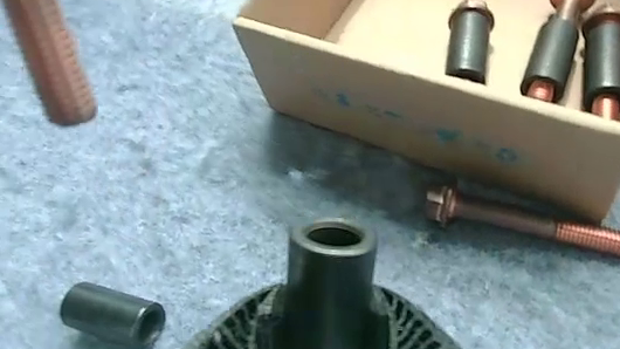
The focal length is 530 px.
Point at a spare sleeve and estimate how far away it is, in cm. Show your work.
Pixel: (114, 314)
Opposite edges: (63, 300), (161, 332)
Span in pixels = sqrt((161 - 63)^2 + (332 - 300)^2) = 103 px
Actual span ≈ 3.8 cm
Distance = focal length * actual span / span in pixels = 530 * 3.8 / 103 = 19.6 cm
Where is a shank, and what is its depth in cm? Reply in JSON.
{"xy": [43, 34], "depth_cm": 9.1}
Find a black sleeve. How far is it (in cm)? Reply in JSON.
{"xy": [332, 269], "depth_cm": 10.3}
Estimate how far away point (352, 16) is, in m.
0.273
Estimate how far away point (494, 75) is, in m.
0.238
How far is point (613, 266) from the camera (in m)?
0.186
